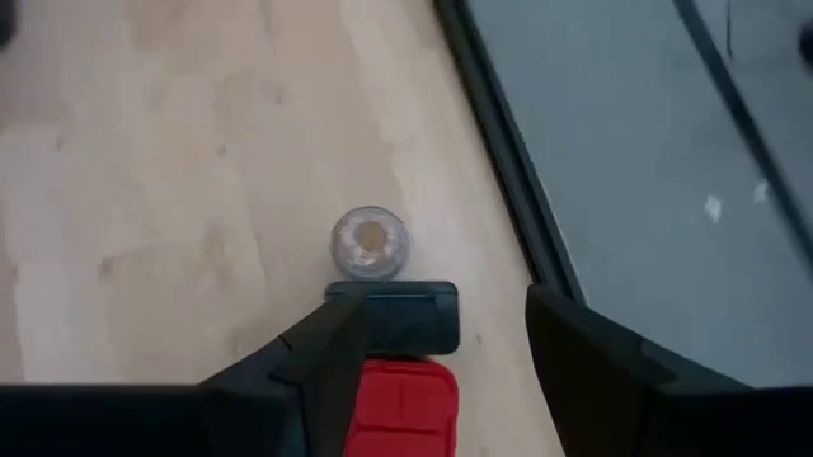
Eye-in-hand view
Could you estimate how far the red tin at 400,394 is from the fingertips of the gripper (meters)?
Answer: 0.078 meters.
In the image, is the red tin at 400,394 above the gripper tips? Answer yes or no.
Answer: No.
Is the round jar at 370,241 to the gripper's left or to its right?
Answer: Left.
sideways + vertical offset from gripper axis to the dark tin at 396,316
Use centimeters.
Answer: Left 1.5 centimeters / down 4.0 centimeters.
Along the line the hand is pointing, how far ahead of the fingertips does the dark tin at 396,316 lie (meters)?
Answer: 0.055 meters.
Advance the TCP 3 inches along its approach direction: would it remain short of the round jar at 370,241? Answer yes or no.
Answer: Yes.
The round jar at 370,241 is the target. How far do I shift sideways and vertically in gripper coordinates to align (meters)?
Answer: Left 0.030 meters / down 0.021 meters.
